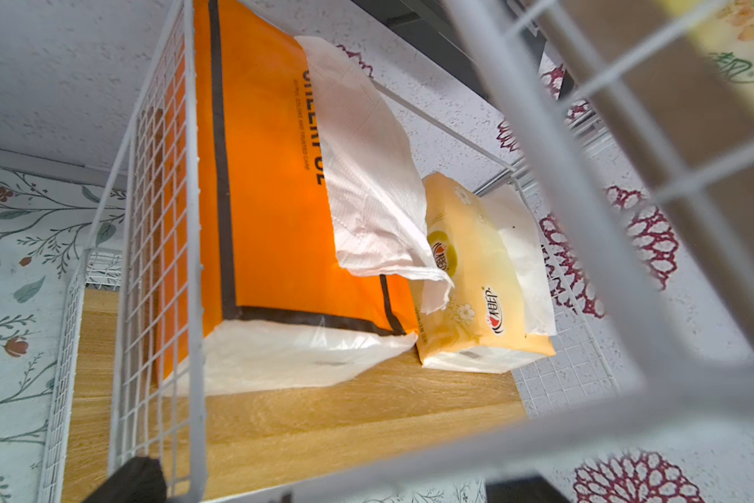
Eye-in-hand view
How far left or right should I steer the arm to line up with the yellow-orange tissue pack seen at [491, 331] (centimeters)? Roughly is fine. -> 9cm right
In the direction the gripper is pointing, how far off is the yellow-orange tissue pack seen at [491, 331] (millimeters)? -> 123mm
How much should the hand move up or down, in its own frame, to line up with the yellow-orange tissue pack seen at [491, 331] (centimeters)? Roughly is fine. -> 5cm down
